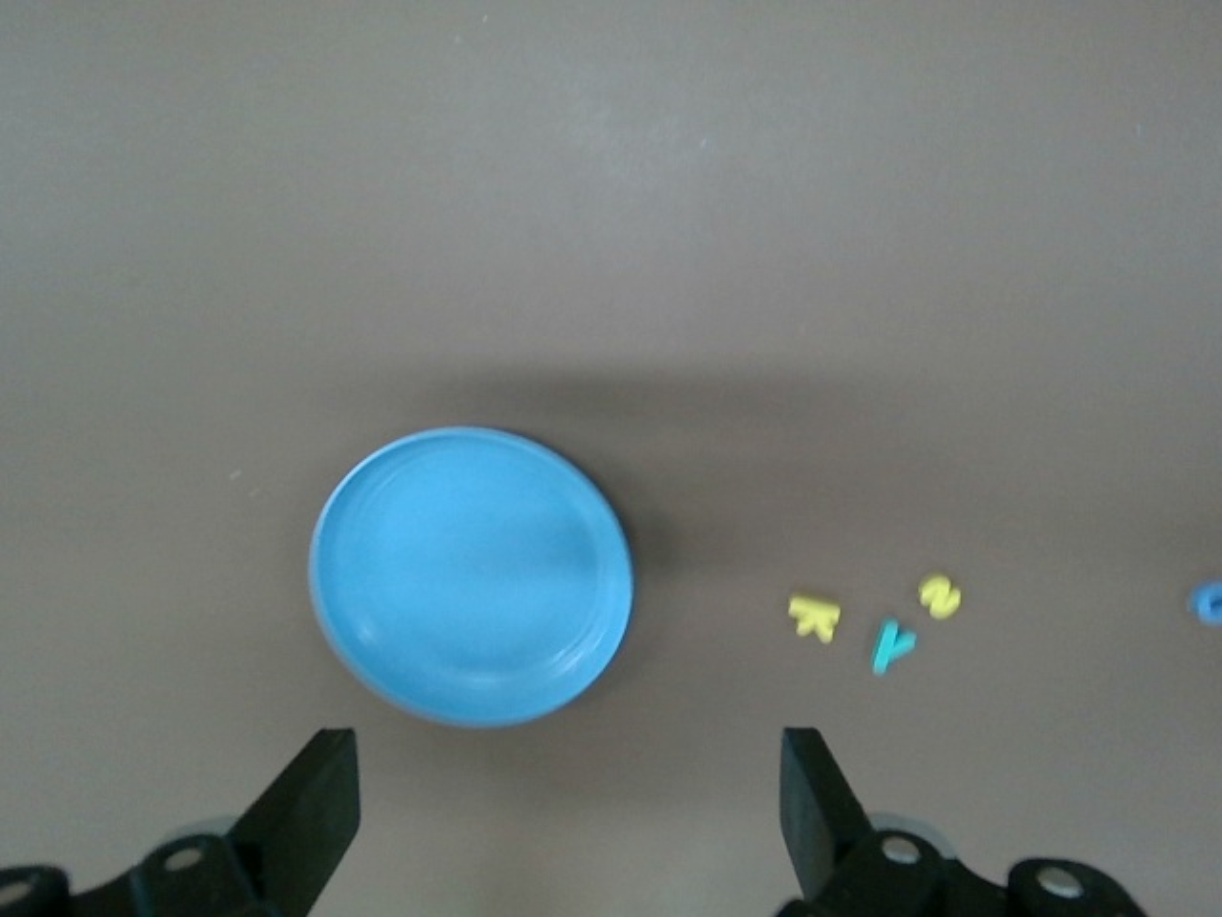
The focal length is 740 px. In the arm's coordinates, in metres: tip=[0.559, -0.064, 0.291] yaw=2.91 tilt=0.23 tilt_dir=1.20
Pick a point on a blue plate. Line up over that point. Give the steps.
Blue plate: pixel (472, 564)
Where the gripper would land: (615, 415)
Error right in the image: about -0.092 m
Error up in the image: about -0.096 m
Image right, in the arm's axes = (cos(yaw), sin(yaw)) = (cos(2.91), sin(2.91)) = (-0.973, 0.230)
Image up, in the arm's axes = (-sin(yaw), cos(yaw)) = (-0.230, -0.973)
Move = error right * image right + error up * image up = -0.092 * (-0.973, 0.230) + (-0.096) * (-0.230, -0.973) = (0.112, 0.072) m
New position = tip + move = (0.559, -0.064) + (0.112, 0.072) = (0.671, 0.008) m
Distance to move = sqrt(0.112^2 + 0.072^2) = 0.133 m
Lined up already (within 0.02 m)? 0.133 >= 0.02, so no
